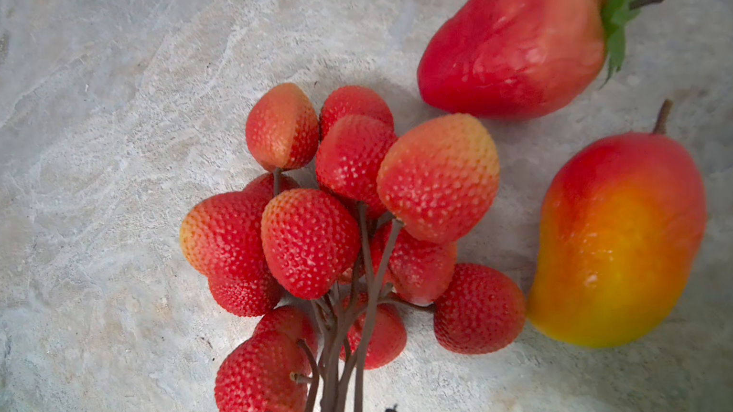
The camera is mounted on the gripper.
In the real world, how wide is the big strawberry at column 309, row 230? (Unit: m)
About 0.038 m.
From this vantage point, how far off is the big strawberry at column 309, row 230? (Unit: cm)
About 11.9 cm.
